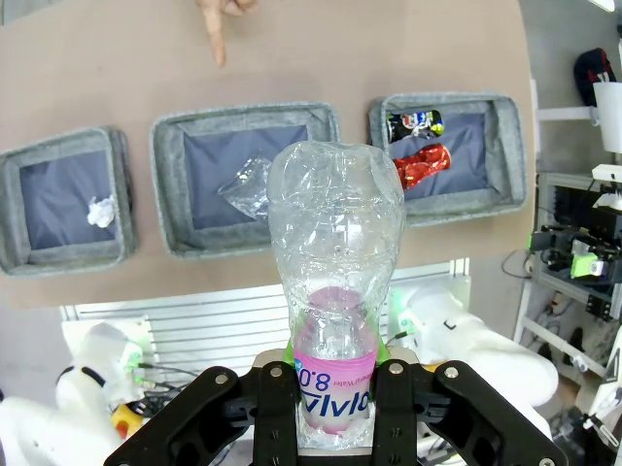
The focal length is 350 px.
Input: Tell me: the spot at pixel [416, 121] or the spot at pixel [499, 240], which is nearer the camera? Use a full sentence.
Output: For the spot at pixel [416, 121] versus the spot at pixel [499, 240], closer to the camera is the spot at pixel [416, 121].
Input: Distance of the spot at pixel [401, 170] from the lens (centimetres)? Use a full sentence.
Output: The distance from the camera to the spot at pixel [401, 170] comes out to 57.1 cm.
Input: Estimate how far from the lens the spot at pixel [105, 342] is. (in centimetres) Use a full sentence.
Output: Measured from the camera, the spot at pixel [105, 342] is 68.4 cm away.
Input: Say which is nearer to the lens: the spot at pixel [313, 255] or the spot at pixel [534, 273]. Use a full sentence.
Output: Of the two, the spot at pixel [313, 255] and the spot at pixel [534, 273], the one nearest the camera is the spot at pixel [313, 255].
Input: Range to the spot at pixel [555, 322] (centimetres)? Use a full sentence.
Output: Relative to the camera, the spot at pixel [555, 322] sits at a depth of 197.1 cm.
